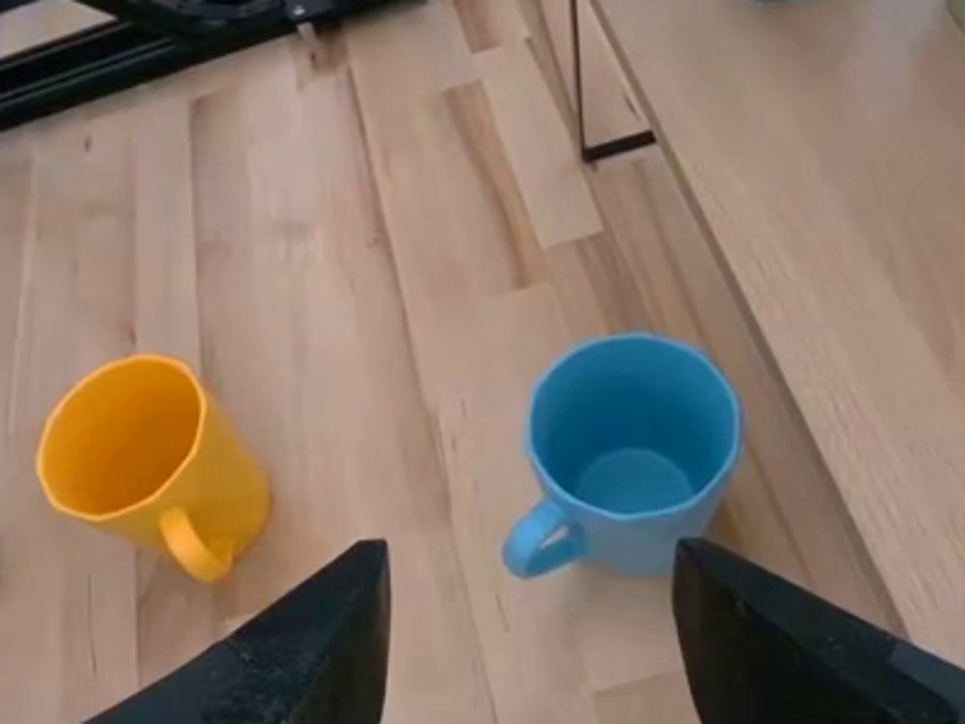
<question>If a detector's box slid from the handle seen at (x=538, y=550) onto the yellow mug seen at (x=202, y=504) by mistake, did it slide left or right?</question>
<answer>left</answer>
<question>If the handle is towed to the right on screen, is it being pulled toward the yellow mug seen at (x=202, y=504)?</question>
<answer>no</answer>
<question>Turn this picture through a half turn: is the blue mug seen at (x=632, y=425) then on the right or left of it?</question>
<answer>left</answer>
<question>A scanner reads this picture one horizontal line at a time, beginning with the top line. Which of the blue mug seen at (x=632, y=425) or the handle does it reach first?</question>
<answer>the blue mug</answer>
